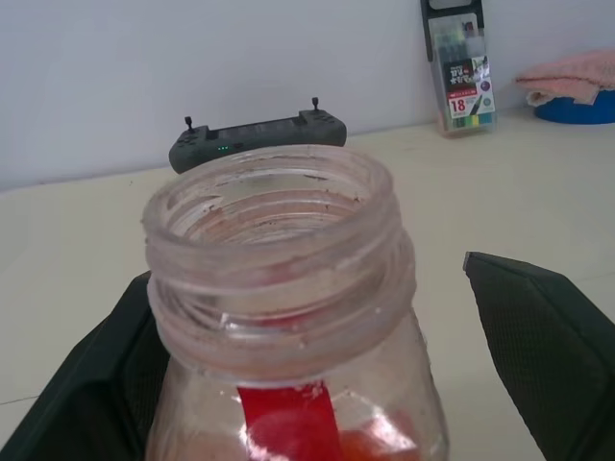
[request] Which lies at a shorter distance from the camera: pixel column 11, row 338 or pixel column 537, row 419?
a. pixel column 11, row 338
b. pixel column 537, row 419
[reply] b.
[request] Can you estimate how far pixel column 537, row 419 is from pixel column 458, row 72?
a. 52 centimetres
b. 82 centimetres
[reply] a.
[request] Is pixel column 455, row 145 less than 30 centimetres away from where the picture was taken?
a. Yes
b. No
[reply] b.
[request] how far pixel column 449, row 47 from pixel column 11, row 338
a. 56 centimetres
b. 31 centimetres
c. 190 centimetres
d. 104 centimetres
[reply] a.
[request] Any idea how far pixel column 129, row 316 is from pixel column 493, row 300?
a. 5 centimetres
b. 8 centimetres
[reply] b.
